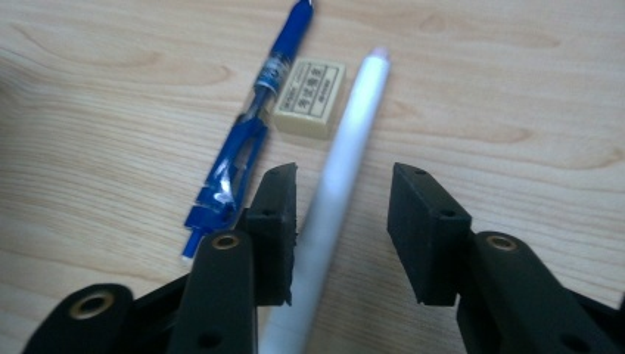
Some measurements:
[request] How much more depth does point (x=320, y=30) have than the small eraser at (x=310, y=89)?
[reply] ~34 millimetres
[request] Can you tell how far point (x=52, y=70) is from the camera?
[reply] ~164 millimetres
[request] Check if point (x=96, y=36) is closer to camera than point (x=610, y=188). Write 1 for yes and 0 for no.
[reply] 0
